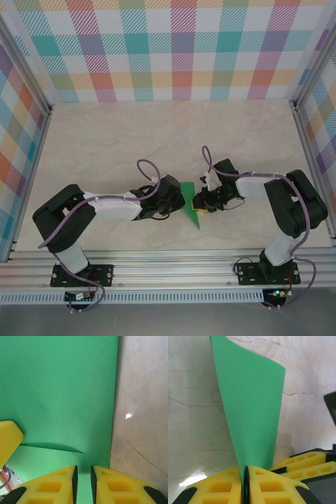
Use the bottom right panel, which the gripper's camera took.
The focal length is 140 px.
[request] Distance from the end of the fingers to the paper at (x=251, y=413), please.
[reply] ~2.0 in
